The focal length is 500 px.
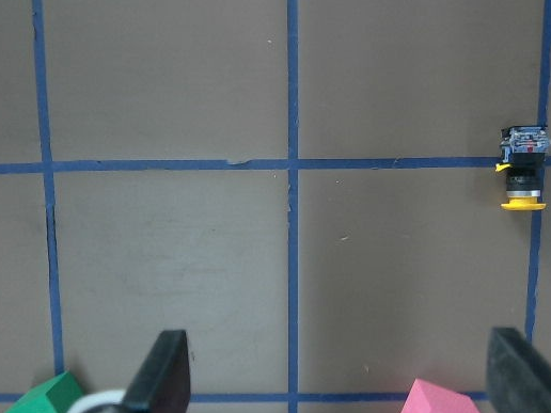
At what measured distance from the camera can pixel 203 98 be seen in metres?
0.479

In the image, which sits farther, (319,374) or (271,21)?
(319,374)

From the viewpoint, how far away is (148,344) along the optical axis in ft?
1.661

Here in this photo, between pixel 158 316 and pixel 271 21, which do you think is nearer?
pixel 271 21

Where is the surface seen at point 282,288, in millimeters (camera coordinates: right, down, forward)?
(7, 82, 493)

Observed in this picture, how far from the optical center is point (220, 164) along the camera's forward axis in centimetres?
48.4

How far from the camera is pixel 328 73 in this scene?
471mm

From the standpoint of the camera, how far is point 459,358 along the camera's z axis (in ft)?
1.611

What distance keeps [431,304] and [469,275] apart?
46 mm

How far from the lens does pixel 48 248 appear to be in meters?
0.501

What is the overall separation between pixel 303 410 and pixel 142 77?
36.5cm

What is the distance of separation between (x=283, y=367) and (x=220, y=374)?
0.064m

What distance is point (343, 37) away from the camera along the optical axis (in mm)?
467

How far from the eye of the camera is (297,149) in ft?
1.572

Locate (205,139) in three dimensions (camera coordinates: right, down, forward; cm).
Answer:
(-6.6, -6.4, 48.3)

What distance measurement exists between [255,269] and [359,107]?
186 millimetres

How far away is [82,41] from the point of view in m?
0.479

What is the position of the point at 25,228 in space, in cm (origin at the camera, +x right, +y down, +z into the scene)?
(-24.4, 2.2, 50.0)

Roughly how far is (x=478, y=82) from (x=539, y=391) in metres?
0.413
